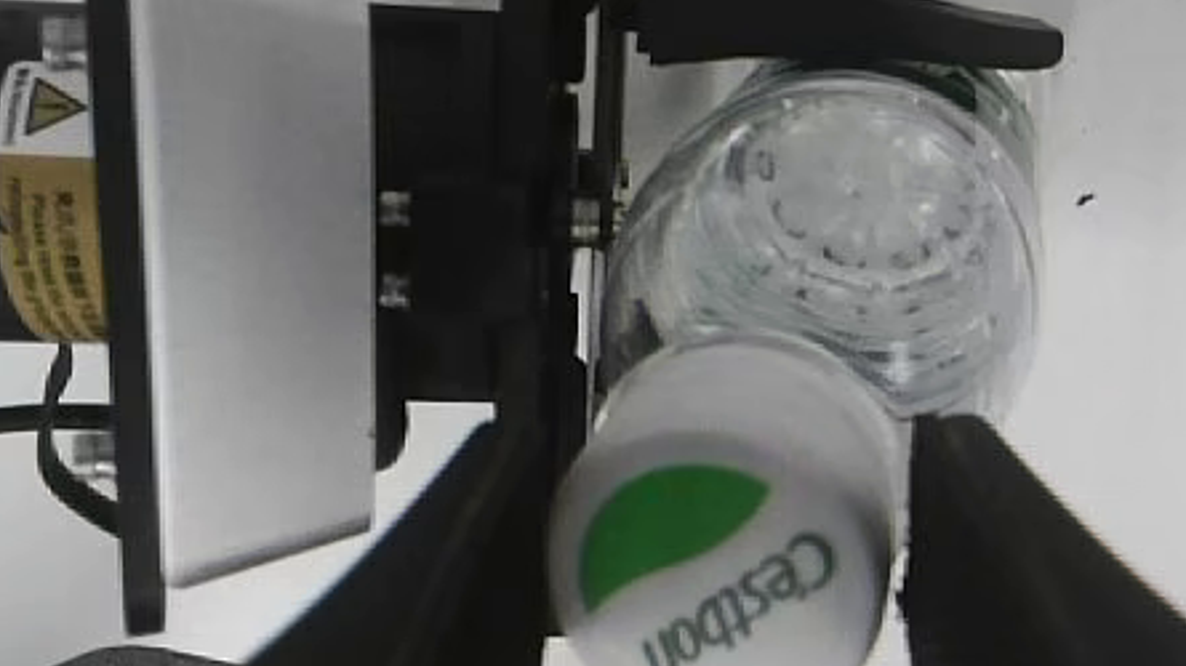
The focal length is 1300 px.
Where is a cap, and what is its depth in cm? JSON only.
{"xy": [726, 571], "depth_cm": 11.3}
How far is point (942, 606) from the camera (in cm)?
10.6
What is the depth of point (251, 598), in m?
0.34
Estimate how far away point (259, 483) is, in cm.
13.8
